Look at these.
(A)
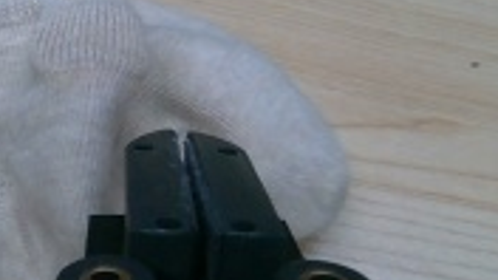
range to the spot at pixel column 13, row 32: 5 in
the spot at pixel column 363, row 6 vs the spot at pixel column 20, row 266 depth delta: 4 in
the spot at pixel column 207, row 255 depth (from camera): 3 in
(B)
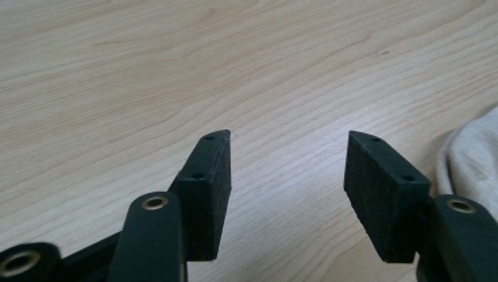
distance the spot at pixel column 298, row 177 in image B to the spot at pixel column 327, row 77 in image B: 3 in
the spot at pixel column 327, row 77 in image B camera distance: 8 in
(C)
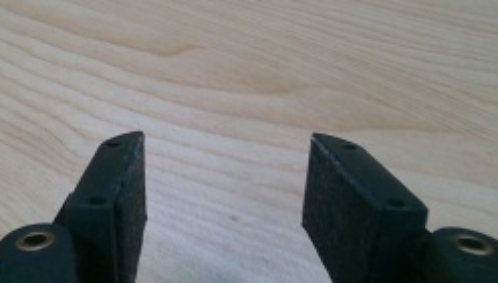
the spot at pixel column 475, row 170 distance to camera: 6 in
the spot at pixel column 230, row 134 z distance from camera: 7 in
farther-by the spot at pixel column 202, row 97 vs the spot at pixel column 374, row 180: 4 in
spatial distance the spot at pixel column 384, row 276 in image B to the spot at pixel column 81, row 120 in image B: 8 in
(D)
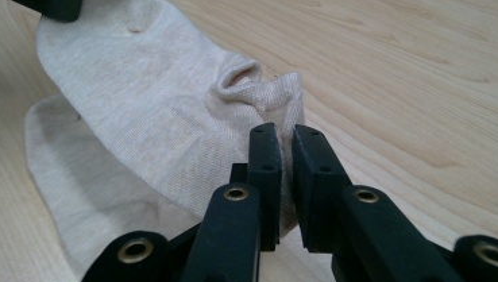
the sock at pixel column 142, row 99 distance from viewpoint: 5 in
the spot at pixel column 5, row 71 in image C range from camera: 7 in
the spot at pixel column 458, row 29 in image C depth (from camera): 8 in
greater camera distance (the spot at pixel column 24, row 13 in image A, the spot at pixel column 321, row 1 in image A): The spot at pixel column 321, row 1 in image A
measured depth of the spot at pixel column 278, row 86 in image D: 5 in
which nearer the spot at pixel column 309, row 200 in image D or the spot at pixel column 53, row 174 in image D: The spot at pixel column 309, row 200 in image D
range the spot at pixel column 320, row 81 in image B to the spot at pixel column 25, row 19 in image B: 10 in
